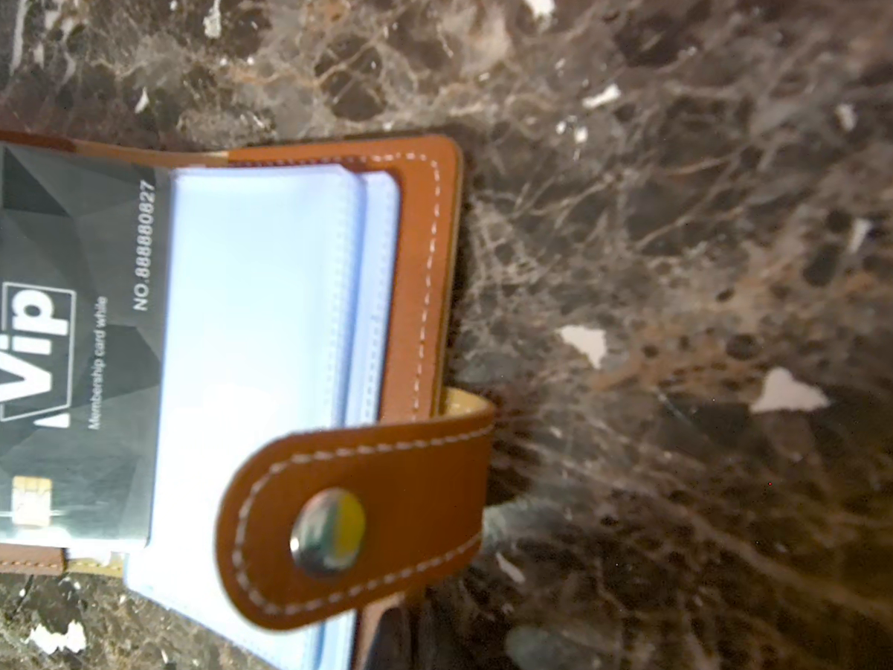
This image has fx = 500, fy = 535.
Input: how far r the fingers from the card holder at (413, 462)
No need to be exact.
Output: about 2 inches
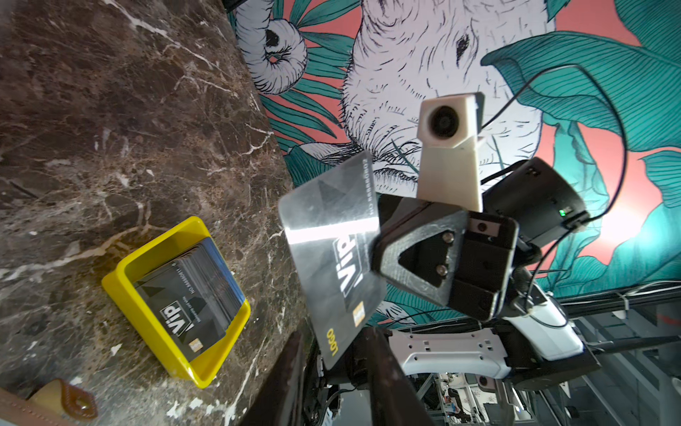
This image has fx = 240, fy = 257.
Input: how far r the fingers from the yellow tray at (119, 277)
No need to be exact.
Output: about 7 inches
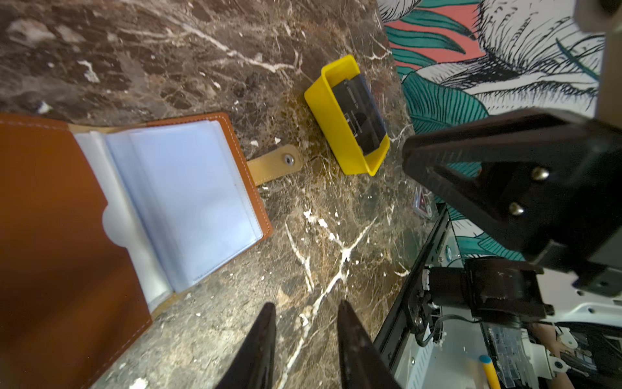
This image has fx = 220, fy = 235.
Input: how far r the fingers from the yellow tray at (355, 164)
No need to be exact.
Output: about 8 inches
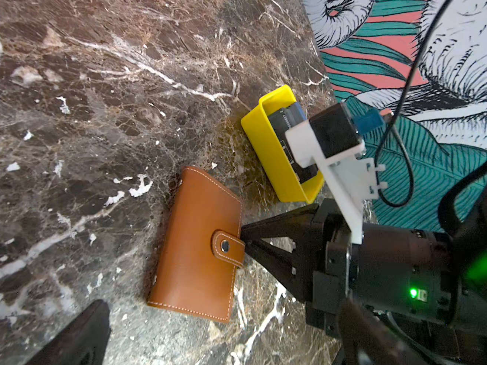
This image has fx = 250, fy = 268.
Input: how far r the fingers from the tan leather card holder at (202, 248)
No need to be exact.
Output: about 4 inches
